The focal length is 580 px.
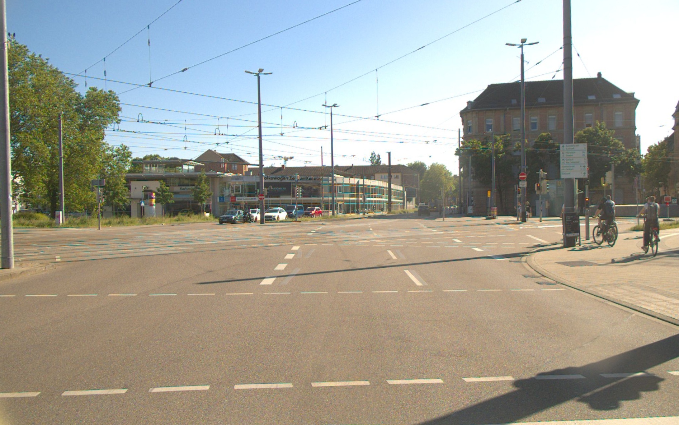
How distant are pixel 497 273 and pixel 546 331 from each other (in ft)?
22.7

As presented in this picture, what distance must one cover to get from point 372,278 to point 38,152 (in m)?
60.9

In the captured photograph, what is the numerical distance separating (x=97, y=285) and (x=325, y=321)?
20.2 feet

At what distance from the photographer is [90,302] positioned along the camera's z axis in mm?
9701

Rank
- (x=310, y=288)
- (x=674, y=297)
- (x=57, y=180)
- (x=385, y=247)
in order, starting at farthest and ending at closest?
(x=57, y=180) → (x=385, y=247) → (x=310, y=288) → (x=674, y=297)

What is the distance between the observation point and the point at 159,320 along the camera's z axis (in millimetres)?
8178

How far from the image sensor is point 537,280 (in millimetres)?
13150

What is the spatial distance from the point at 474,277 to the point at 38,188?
204ft

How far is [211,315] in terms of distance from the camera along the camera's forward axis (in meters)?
8.63

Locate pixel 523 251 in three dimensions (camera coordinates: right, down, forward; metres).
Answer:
(6.49, 1.31, 20.39)

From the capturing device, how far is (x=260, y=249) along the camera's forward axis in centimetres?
2076

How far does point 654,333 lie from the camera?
728 cm

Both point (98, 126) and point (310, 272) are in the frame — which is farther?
point (98, 126)

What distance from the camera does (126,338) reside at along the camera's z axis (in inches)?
273

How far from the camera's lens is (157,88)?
66.2 feet

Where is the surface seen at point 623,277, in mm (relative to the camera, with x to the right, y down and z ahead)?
(6319, 1368, 12822)

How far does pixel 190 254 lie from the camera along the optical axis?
62.5 ft

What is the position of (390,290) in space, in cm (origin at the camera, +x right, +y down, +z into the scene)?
(100, 144, 1129)

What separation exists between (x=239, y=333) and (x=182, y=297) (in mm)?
3401

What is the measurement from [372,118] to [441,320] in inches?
846

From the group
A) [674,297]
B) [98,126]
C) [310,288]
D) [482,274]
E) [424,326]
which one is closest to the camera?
[424,326]

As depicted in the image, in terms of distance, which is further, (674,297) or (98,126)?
(98,126)

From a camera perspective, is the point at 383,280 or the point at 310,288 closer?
the point at 310,288
